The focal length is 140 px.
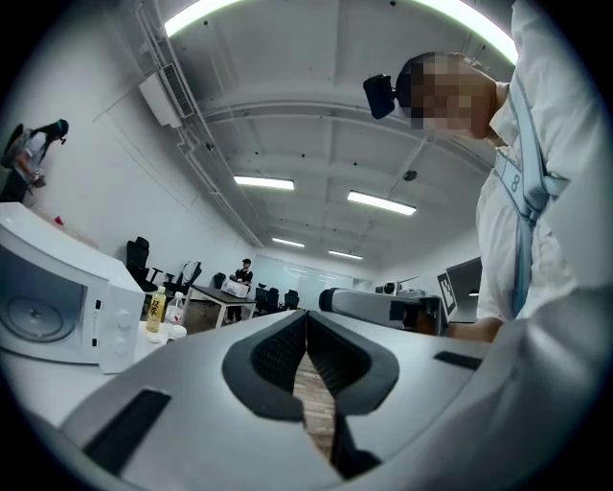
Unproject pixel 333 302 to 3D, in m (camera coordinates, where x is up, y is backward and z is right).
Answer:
(-0.057, -0.132, 0.027)

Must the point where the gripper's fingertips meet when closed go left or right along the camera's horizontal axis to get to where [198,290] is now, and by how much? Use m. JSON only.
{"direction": "left", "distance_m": 1.639}

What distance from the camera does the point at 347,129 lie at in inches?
72.54

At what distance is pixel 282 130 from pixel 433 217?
379.2 cm

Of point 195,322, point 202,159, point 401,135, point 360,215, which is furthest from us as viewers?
point 360,215

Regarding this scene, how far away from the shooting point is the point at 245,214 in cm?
464.0

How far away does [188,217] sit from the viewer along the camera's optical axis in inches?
105.62

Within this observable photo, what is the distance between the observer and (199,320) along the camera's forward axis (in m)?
2.180

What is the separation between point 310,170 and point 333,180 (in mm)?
540

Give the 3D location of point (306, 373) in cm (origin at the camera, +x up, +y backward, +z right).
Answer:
(-197.3, -174.1, 1.4)

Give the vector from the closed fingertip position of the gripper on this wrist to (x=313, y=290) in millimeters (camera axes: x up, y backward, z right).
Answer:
(-1724, -5150, 278)

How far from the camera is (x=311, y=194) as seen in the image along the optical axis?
3.534 m

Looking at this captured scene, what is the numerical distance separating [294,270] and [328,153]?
4.238 metres

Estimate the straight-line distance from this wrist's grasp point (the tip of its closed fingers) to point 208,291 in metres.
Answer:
2.549

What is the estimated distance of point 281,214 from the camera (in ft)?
16.164

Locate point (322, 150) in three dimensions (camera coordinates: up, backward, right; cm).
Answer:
(165.8, -232.0, 29.1)

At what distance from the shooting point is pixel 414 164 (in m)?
1.939

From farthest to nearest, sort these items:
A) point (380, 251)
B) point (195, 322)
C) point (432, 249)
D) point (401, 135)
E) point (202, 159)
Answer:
point (380, 251) → point (432, 249) → point (202, 159) → point (195, 322) → point (401, 135)

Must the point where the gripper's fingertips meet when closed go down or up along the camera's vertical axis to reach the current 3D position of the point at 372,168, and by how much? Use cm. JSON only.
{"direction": "up", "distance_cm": 144.0}

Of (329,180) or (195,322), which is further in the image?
(329,180)

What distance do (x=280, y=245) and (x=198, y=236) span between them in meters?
3.192

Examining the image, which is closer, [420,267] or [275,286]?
[420,267]

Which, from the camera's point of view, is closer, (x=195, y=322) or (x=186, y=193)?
(x=195, y=322)

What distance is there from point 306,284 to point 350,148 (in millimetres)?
4559

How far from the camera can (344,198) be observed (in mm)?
3378

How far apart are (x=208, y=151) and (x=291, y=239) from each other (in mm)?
4170

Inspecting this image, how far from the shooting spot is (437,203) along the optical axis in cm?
244.2
